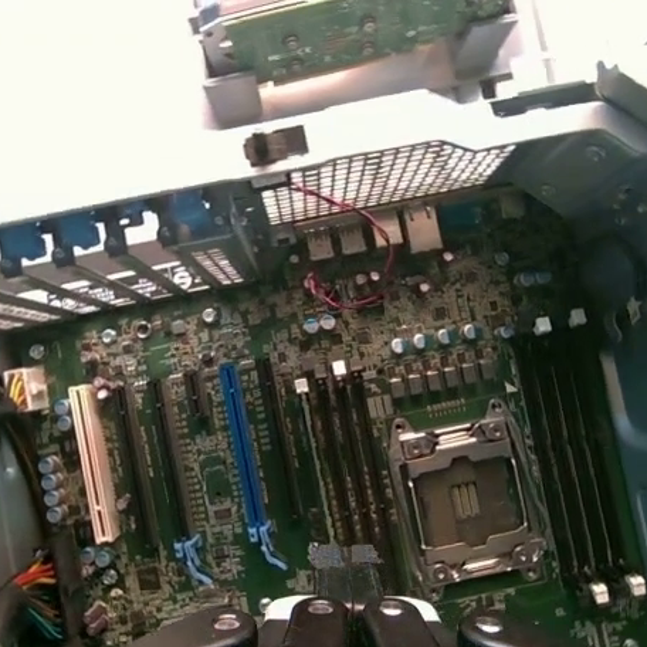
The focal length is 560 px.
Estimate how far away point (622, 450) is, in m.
0.313
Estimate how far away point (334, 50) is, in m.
0.305
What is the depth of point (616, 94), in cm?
18.6
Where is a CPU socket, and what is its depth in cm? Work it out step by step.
Pixel: (461, 497)
Opposite edges: (448, 427), (483, 576)
Size in pixels = sqrt((483 - 448)^2 + (576 - 427)^2) = 153 px
Actual size ≈ 8.4 cm
Distance from the camera = focal length * actual size / size in pixels = 560 * 8.4 / 153 = 30.7 cm
